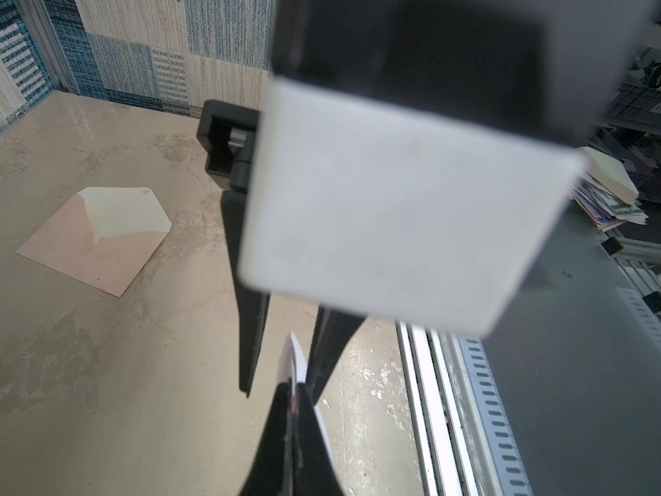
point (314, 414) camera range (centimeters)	8
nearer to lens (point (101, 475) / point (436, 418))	point (101, 475)
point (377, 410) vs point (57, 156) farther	point (57, 156)
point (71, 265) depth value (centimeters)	34
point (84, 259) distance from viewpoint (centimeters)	35
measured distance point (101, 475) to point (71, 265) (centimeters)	25
